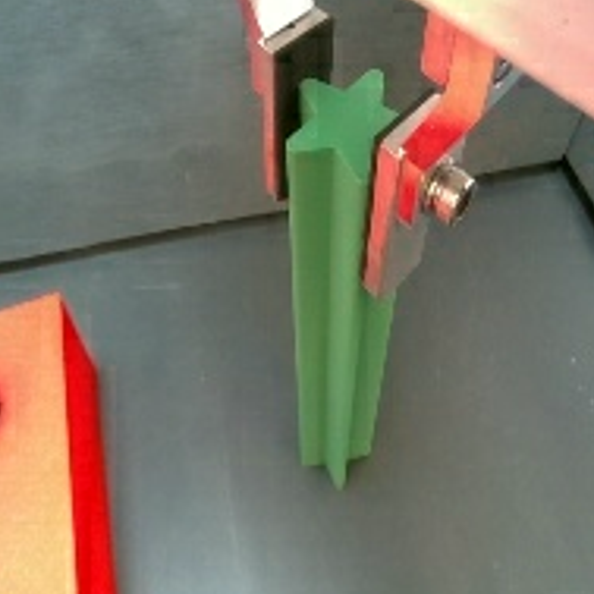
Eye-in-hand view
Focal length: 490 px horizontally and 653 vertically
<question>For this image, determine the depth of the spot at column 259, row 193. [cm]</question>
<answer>31.3 centimeters</answer>
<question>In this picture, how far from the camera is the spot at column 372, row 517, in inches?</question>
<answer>9.0 inches</answer>
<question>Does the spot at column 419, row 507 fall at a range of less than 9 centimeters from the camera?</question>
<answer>no</answer>
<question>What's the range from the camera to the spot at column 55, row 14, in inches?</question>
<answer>11.2 inches</answer>
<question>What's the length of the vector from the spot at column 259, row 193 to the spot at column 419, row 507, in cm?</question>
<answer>17.0 centimeters</answer>
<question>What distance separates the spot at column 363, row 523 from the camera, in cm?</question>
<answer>22.8 centimeters</answer>
